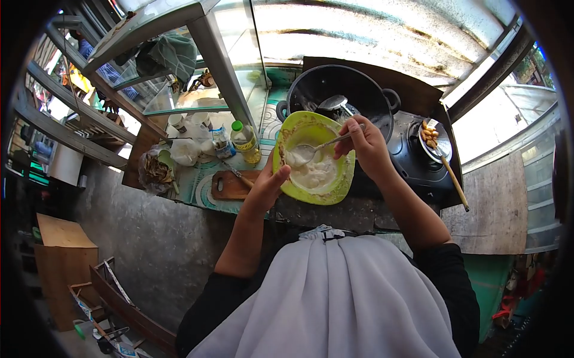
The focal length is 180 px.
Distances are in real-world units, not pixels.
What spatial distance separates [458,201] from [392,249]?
2.898 ft

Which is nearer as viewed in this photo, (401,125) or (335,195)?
(335,195)

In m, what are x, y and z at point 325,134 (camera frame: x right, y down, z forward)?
(0.078, -0.088, 0.371)

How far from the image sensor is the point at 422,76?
579 mm

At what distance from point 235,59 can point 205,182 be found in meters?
0.514

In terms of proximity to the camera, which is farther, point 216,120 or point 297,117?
point 216,120

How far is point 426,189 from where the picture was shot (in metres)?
0.636

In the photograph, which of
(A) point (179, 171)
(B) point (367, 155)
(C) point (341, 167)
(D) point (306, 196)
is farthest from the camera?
(A) point (179, 171)

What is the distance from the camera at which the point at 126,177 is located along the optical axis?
603mm

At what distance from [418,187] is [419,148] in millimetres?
173

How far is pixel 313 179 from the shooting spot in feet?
1.188

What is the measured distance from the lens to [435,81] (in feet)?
1.873

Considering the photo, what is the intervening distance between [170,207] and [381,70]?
6.615ft

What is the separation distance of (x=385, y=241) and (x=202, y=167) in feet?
2.404

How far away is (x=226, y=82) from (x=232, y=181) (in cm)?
41.7

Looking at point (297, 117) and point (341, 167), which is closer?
point (297, 117)

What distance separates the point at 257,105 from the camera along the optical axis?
737mm

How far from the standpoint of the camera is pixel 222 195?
0.690 meters

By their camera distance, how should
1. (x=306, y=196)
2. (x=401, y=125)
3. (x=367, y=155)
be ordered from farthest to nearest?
(x=401, y=125) > (x=306, y=196) > (x=367, y=155)

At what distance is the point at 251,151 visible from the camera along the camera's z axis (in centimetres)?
71.2

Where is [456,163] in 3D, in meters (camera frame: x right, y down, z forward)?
(0.826, -0.065, 0.612)

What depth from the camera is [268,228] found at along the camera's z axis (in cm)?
66.1

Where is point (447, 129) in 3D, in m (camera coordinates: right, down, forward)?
(0.835, -0.245, 0.660)
